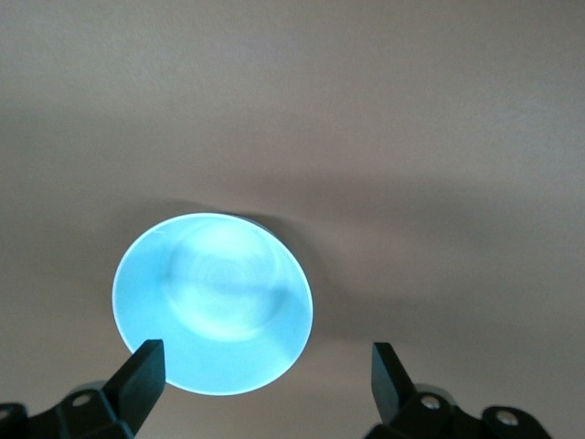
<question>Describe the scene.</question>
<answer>A light blue round bowl sits on a plain grey-beige surface, with soft shadows around it. Two black gripper fingers reach in from the bottom of the view, the left one overlapping the bowl's edge. No other objects are visible.</answer>
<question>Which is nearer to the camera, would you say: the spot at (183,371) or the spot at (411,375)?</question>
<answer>The spot at (183,371).</answer>
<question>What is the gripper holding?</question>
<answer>Nothing</answer>
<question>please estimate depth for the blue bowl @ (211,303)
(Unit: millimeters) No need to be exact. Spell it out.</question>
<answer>Two hundred fifty-one millimetres.</answer>
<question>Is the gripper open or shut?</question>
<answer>The gripper is open, with its fingers wide apart.</answer>
